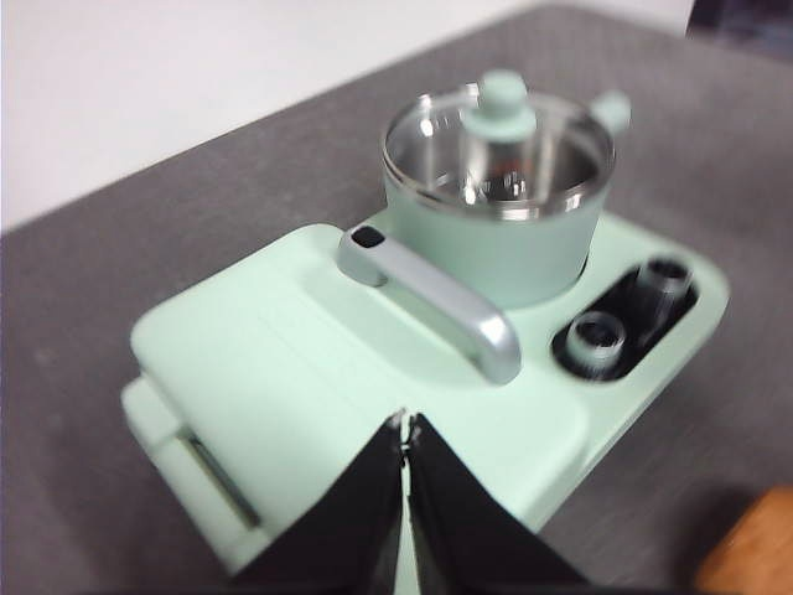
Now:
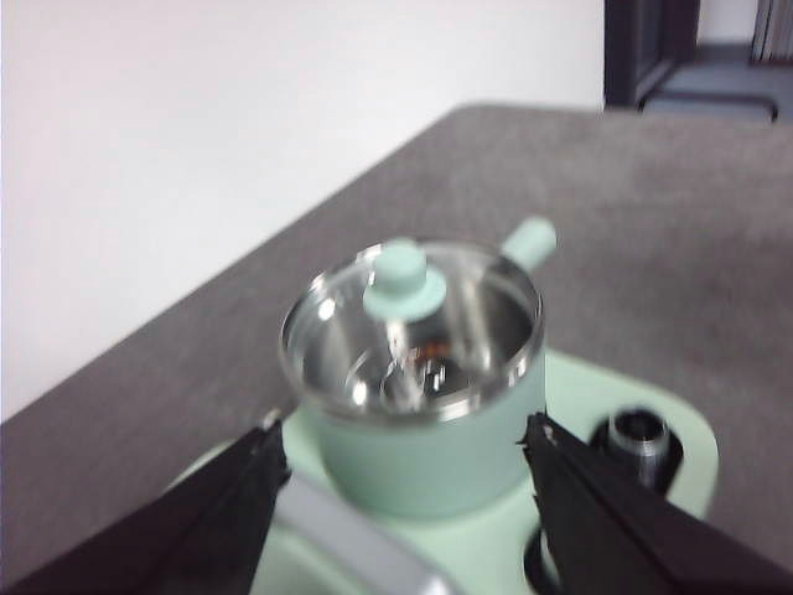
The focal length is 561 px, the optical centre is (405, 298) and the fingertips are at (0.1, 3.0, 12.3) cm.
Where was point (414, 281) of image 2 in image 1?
[512, 107]
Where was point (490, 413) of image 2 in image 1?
[546, 226]
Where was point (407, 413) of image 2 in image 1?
[481, 208]
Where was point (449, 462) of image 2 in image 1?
[506, 259]
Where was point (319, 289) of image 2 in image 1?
[424, 104]
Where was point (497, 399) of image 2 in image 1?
[553, 218]
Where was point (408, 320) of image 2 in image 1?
[497, 140]
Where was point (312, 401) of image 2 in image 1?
[408, 185]
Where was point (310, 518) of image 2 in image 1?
[400, 267]
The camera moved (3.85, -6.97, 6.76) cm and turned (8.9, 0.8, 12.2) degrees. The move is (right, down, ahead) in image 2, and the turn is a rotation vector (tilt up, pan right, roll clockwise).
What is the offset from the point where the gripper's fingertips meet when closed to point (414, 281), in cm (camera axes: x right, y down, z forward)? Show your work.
Same point in image 1: (512, 107)
Lens distortion: small
Corrected for the turn = (512, 107) rotated by (-8.9, -0.8, -12.2) degrees = (468, 183)
Disparity in y = 183 − 281 = -98 px
Pixels from centre = 183 − 298 = -115 px
Depth = (focal length × move down − pixels from centre × move ahead) / disparity = (561 × (-6.97) − (-115) × 6.76) / (-98) = (-3910.17 − (-777.4)) / (-98) = -3132.77 / (-98) = 32.0 cm
Right of the camera = (x − centre x) × depth / focal length = (414 − 405) × 32.0 / 561 = 0.5 cm
Down from the camera = (y − centre y) × depth / focal length = (281 − 298) × 32.0 / 561 = -1.0 cm
Offset = (right, down, depth) − fingertips = (0.5, -1.0, 32.0) − (0.1, 3.0, 12.3) = (0.4, -4.0, 19.7) cm
Would closing now pinch that exact spot? no
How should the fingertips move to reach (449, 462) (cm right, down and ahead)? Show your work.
Same point in image 1: (506, 259)
Lens distortion: small
Corrected for the turn = (506, 259) rotated by (-8.9, -0.8, -12.2) degrees = (497, 326)
Disparity in y = 326 − 462 = -136 px
Pixels from centre = 326 − 298 = 28 px
Depth = (focal length × move down − pixels from centre × move ahead) / disparity = (561 × (-6.97) − 28 × 6.76) / (-136) = (-3910.17 − 189.28) / (-136) = -4099.45 / (-136) = 30.1 cm
Right of the camera = (x − centre x) × depth / focal length = (449 − 405) × 30.1 / 561 = 2.4 cm
Down from the camera = (y − centre y) × depth / focal length = (462 − 298) × 30.1 / 561 = 8.8 cm
Offset = (right, down, depth) − fingertips = (2.4, 8.8, 30.1) − (0.1, 3.0, 12.3) = (2.3, 5.8, 17.8) cm
Would closing now pinch that exact spot? no
